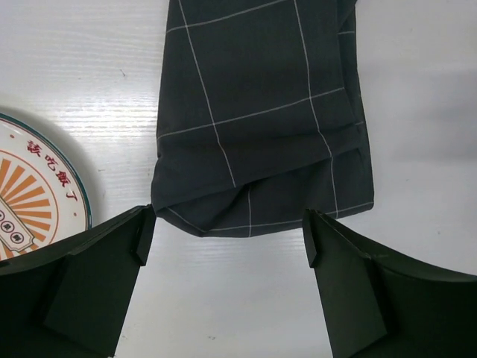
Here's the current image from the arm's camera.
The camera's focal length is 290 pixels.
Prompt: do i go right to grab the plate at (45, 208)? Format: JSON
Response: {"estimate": false}

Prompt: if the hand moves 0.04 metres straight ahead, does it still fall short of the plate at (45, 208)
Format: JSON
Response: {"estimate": true}

